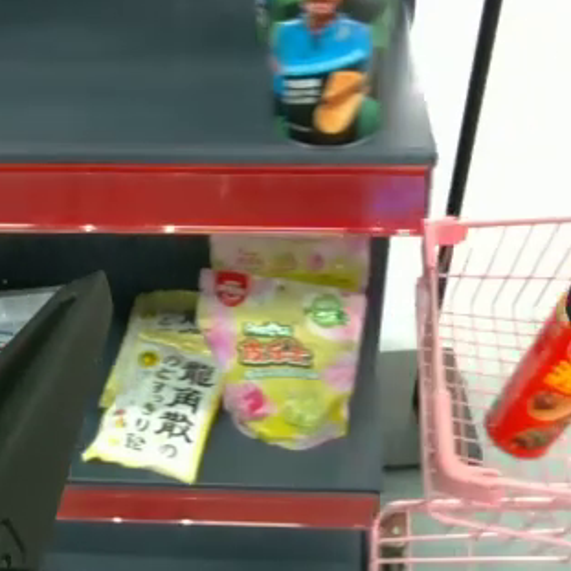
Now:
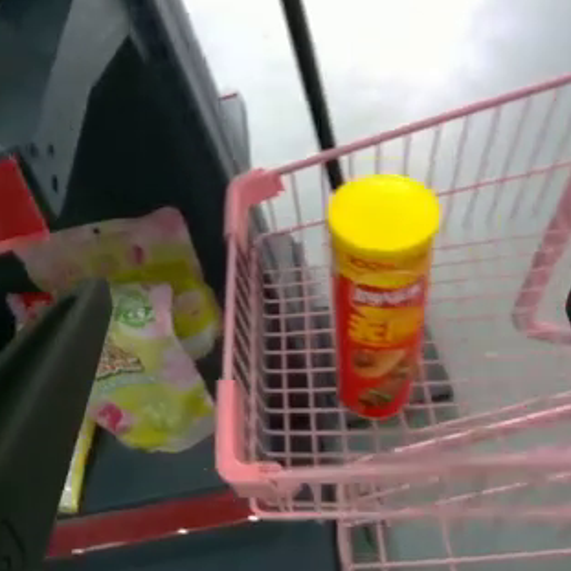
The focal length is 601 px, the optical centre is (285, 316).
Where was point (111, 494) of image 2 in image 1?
[223, 475]
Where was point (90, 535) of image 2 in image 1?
[201, 508]
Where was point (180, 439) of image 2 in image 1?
[305, 438]
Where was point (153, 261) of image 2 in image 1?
[327, 272]
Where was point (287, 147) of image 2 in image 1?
hidden
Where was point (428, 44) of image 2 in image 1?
[495, 141]
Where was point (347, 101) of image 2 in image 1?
hidden
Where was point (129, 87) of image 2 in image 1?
hidden
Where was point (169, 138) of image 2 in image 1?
hidden
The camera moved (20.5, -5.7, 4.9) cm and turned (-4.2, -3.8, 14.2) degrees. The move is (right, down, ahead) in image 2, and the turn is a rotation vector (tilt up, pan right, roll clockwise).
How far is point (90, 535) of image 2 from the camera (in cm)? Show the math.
In image 1: (201, 508)
Lens distortion: small
With the camera's turn undone = (201, 508) rotated by (4.2, 3.8, -14.2) degrees = (285, 470)
Disparity in x = 285 − 90 = 195 px
Pixels from centre = 285 − 285 = 0 px
Depth = (focal length × move right − pixels from centre × move ahead) / disparity = (601 × 20.5 − 0 × 4.9) / 195 = (12320.5 − 0) / 195 = 12320.5 / 195 = 63.2 cm
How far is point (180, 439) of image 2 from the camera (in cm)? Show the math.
In image 1: (305, 438)
Lens distortion: small
With the camera's turn undone = (305, 438) rotated by (4.2, 3.8, -14.2) degrees = (368, 380)
Disparity in x = 368 − 180 = 188 px
Pixels from centre = 368 − 285 = 83 px
Depth = (focal length × move right − pixels from centre × move ahead) / disparity = (601 × 20.5 − 83 × 4.9) / 188 = (12320.5 − 406.7) / 188 = 11913.8 / 188 = 63.4 cm
